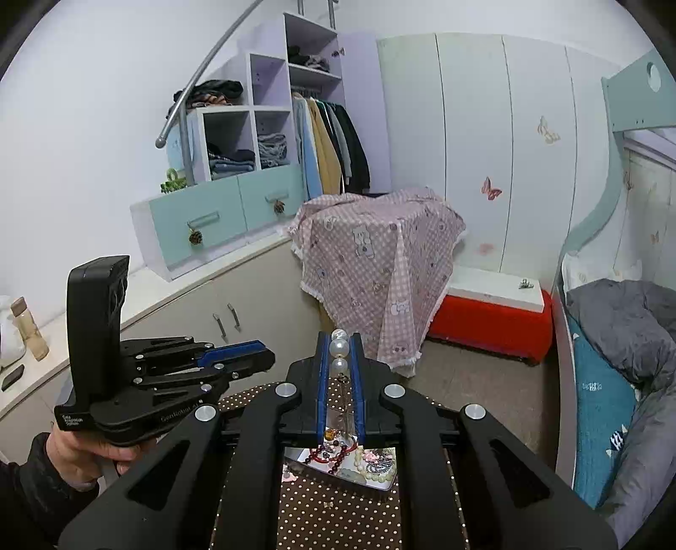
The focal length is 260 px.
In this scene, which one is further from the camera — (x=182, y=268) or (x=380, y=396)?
(x=182, y=268)

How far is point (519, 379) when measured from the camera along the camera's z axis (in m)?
1.079

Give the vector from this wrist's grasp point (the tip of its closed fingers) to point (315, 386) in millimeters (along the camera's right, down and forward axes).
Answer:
(-8, 0, -47)

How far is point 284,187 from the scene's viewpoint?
3.673 feet

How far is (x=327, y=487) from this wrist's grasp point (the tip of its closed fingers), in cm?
28.2

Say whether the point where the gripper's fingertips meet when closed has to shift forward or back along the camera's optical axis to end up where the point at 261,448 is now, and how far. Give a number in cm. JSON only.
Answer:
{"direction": "back", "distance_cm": 7.7}

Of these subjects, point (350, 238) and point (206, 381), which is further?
point (350, 238)

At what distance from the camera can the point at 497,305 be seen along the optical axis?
45.66 inches

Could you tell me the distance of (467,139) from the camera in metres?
1.172

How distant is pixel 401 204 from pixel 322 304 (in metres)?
0.609

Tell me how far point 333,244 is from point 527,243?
1125 millimetres

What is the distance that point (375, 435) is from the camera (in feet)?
0.204

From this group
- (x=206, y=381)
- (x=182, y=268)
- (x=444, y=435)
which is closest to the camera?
(x=444, y=435)

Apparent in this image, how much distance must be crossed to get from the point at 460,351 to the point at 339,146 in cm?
133.8

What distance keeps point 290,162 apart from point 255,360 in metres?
1.181

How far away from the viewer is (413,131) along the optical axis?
1.319 meters

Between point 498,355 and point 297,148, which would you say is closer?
point 297,148

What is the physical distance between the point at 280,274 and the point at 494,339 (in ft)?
3.777

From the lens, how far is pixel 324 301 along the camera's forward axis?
1.232m

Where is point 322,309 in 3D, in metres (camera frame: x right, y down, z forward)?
(-0.073, 0.168, 1.313)

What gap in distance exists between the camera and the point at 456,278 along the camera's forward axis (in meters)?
1.374

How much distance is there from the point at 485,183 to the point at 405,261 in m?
0.821

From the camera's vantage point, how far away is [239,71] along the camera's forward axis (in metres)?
0.814

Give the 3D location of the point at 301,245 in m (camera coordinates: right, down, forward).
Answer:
(-0.149, -0.130, 1.108)

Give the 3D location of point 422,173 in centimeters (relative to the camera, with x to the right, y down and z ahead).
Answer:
(50.8, -60.7, 141.1)

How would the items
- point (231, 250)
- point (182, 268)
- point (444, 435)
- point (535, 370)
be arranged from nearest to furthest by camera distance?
point (444, 435)
point (182, 268)
point (231, 250)
point (535, 370)

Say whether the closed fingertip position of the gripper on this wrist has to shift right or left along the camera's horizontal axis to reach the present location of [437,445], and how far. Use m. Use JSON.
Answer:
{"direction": "right", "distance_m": 0.024}
